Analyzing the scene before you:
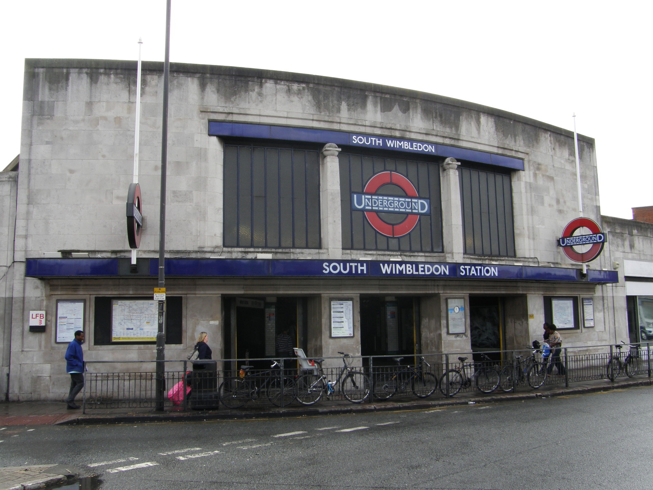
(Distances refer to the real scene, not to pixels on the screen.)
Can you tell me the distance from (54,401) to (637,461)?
12226 millimetres

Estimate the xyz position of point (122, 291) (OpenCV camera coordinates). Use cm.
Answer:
(-524, 120, 1305)

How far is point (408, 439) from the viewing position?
8156 mm

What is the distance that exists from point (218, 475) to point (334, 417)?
4406mm

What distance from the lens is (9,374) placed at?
12.5 meters

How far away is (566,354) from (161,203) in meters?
11.2

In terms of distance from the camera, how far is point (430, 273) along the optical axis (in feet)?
47.7

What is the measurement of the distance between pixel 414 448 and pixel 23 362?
396 inches

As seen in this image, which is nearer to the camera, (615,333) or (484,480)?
(484,480)

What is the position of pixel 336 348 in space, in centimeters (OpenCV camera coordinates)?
(27, 292, 1430)

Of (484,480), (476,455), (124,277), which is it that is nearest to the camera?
(484,480)

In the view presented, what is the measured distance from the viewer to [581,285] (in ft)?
62.9

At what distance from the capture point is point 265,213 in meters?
14.5

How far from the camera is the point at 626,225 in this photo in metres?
21.3

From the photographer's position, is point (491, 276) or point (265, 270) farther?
point (491, 276)

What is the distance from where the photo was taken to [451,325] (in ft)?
51.9

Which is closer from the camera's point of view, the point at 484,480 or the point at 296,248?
the point at 484,480

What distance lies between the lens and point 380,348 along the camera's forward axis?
53.9 feet

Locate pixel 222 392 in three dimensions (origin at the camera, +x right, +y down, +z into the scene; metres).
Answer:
(-2.29, 3.23, 11.16)

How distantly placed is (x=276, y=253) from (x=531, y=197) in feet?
33.0

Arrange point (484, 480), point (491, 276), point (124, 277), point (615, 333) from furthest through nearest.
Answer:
point (615, 333) → point (491, 276) → point (124, 277) → point (484, 480)

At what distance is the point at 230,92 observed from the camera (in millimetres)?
14250

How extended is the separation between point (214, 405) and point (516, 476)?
6.63 metres
